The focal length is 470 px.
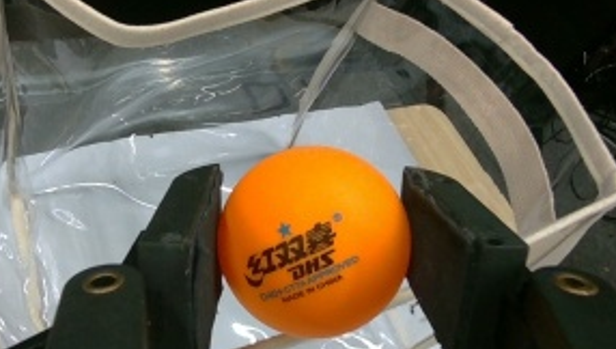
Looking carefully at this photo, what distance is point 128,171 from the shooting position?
0.37m

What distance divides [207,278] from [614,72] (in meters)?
1.98

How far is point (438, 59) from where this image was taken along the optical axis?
296 millimetres

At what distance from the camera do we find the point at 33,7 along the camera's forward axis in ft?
0.66

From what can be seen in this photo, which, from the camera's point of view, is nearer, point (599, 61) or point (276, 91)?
point (276, 91)

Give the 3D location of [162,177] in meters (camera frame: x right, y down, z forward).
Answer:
(-0.119, 0.003, 0.375)

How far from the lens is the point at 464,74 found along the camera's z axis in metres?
0.29

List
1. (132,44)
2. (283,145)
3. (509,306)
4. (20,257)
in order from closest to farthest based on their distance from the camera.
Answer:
(509,306), (132,44), (20,257), (283,145)

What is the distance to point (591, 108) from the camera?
5.765 ft

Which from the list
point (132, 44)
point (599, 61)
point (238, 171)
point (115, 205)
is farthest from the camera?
point (599, 61)

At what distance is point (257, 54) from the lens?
0.30m

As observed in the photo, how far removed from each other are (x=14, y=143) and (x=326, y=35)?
212mm

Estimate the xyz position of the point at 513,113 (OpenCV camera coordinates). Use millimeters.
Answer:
(118, -35, 279)

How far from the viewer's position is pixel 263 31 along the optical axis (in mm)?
262

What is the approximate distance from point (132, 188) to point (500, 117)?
0.27 metres

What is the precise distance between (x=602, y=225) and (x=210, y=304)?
5.460 ft

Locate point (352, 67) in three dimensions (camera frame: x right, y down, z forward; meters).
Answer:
(0.032, -0.080, 0.354)

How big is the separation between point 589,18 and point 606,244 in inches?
25.50

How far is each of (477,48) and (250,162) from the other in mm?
209

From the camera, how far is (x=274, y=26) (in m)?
0.26

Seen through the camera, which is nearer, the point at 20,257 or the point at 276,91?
the point at 20,257

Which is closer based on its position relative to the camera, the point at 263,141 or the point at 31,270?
the point at 31,270

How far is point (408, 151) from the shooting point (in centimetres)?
48.2
